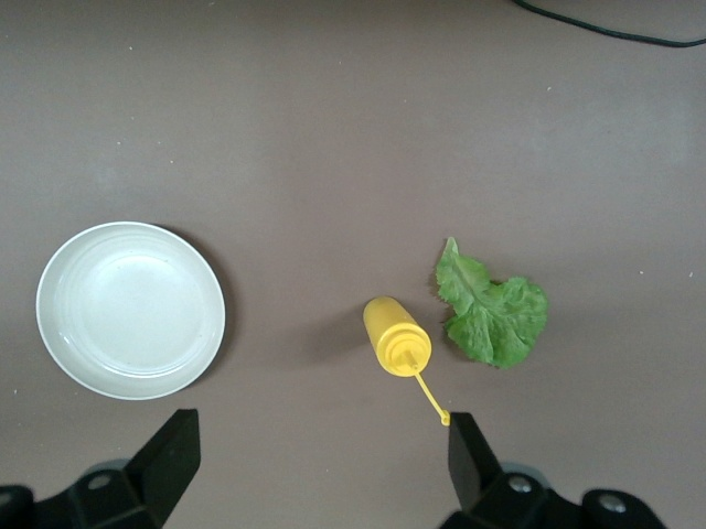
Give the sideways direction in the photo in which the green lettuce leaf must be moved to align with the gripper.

left

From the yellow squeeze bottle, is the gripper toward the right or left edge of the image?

left

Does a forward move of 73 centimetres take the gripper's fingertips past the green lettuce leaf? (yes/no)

yes

